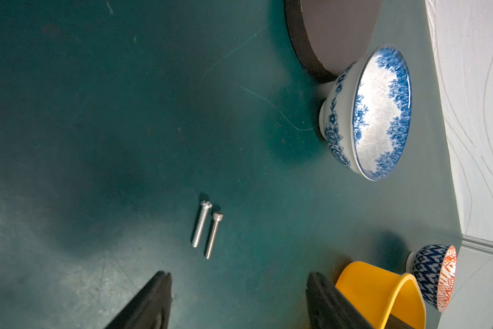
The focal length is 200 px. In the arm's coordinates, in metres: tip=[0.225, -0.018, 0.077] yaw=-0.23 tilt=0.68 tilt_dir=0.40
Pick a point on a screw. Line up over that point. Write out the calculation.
Screw: pixel (217, 216)
Spot straight below the gripper: (191, 236)
Gap right in the image ~ 0.021 m
Gap up in the image ~ 0.012 m
Image right, in the arm's axes = (cos(yaw), sin(yaw)) = (cos(-0.23), sin(-0.23)) = (0.974, -0.228)
Image up, in the arm's axes = (-sin(yaw), cos(yaw)) = (0.228, 0.974)
Move = gap right * image right + gap up * image up = 0.021 * (0.974, -0.228) + 0.012 * (0.228, 0.974) = (0.023, 0.007) m
Target = tip + move = (0.225, -0.018) + (0.023, 0.007) = (0.248, -0.011) m
Distance to move = sqrt(0.023**2 + 0.007**2) = 0.024 m
Lined up before the move (within 0.02 m)? 0.024 >= 0.02, so no
